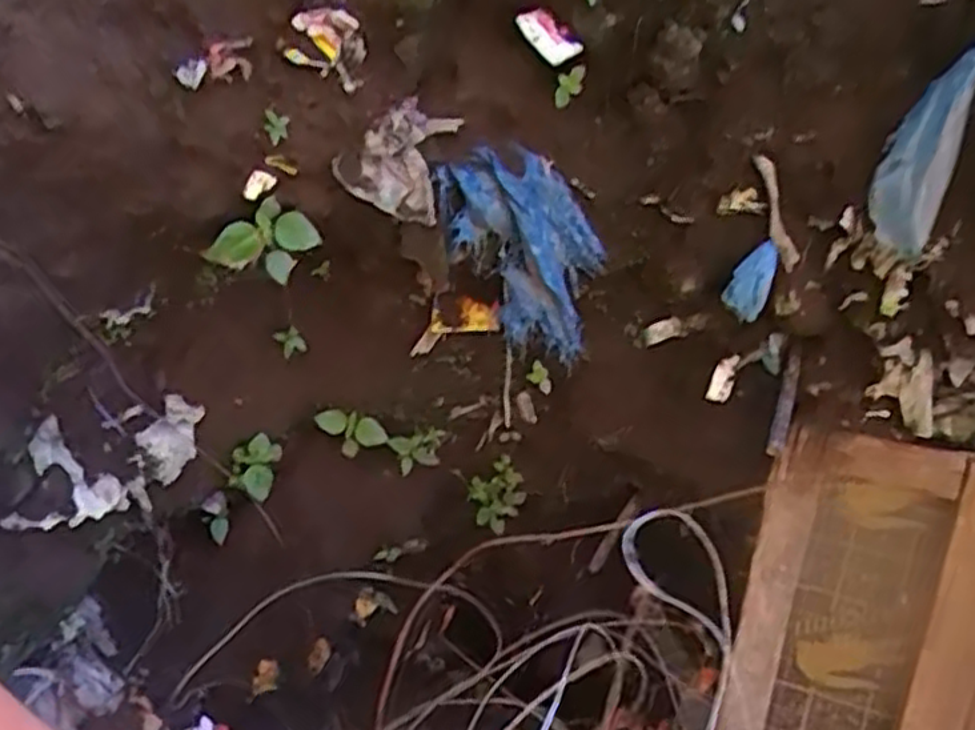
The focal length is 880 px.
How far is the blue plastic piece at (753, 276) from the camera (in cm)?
79.3
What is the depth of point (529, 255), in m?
0.865
